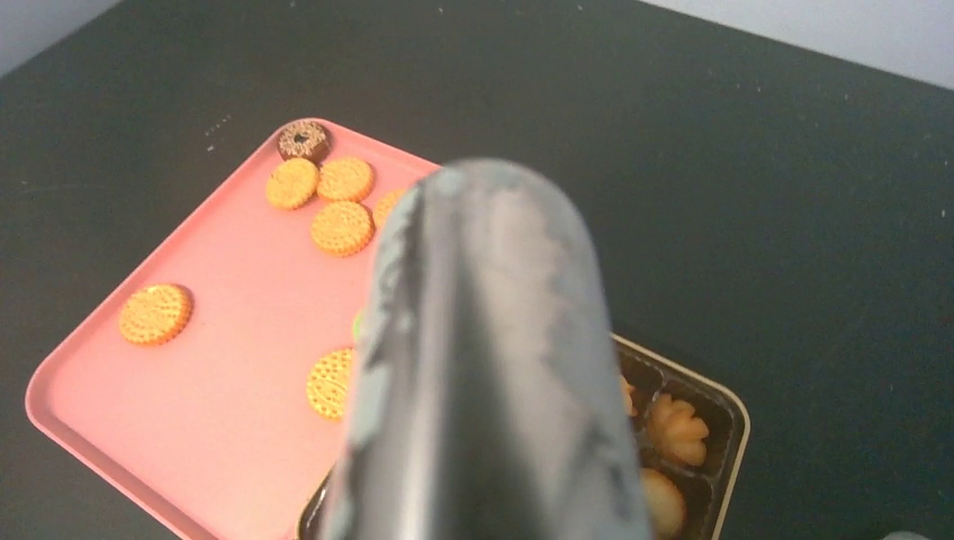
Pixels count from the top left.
Edge to edge, the plain orange cookie at pixel column 345, row 179 spans four centimetres.
Of the plain orange cookie at pixel column 345, row 179 and the pink tray, the more remote from the camera is the plain orange cookie.
